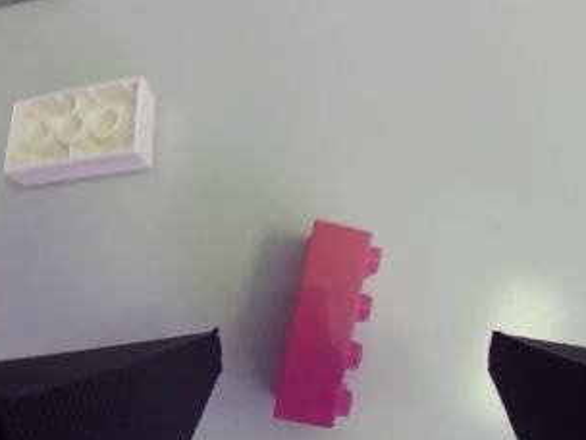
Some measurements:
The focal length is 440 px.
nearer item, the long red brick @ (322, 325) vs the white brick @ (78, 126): long red brick
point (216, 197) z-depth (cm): 17.1
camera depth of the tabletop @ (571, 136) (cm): 17.6
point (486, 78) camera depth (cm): 18.2
